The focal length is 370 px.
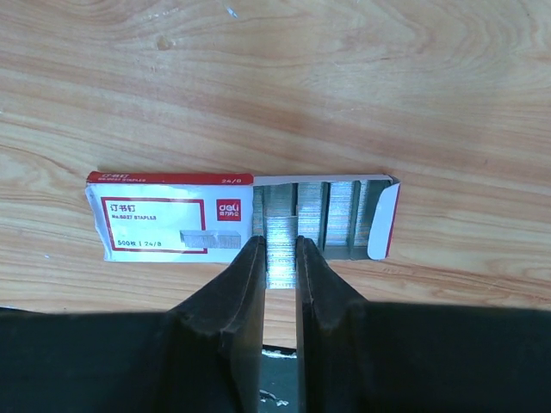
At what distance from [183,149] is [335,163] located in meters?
0.064

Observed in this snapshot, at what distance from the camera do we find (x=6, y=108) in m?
0.146

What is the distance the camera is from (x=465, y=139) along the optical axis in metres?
0.152

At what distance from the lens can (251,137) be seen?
152 millimetres

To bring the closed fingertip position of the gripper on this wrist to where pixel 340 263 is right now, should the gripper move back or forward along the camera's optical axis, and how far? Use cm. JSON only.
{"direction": "forward", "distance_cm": 3.2}

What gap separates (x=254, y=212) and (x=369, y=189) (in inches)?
1.95

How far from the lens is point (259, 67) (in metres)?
0.139

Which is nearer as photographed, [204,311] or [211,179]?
[204,311]

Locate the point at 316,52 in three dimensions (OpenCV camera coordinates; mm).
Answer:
(15, -58, 137)

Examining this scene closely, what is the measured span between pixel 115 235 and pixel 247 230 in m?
0.057

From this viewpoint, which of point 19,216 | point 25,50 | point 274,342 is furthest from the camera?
point 274,342

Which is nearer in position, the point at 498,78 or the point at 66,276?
the point at 498,78

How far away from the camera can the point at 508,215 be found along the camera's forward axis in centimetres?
16.9

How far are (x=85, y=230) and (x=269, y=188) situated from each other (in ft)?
0.295

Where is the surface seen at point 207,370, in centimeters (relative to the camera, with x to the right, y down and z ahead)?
(-1.0, 2.3, 5.2)

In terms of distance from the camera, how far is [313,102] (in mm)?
145

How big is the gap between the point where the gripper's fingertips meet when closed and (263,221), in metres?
0.017

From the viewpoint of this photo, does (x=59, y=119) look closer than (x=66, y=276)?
Yes

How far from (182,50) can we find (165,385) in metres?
0.127

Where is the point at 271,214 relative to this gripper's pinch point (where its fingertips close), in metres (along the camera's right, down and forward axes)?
(0.003, -0.014, 0.011)

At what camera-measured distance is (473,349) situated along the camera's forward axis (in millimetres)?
32

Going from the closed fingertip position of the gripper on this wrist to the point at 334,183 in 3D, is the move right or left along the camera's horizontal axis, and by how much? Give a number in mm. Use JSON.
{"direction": "right", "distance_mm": 29}

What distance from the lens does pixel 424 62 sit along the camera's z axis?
5.45 inches

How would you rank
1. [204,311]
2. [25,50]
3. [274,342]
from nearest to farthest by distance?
[204,311]
[25,50]
[274,342]

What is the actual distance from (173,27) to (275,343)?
0.164m

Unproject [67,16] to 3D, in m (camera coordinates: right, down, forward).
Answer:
(-0.075, -0.068, 0.131)

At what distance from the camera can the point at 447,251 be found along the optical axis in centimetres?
17.8
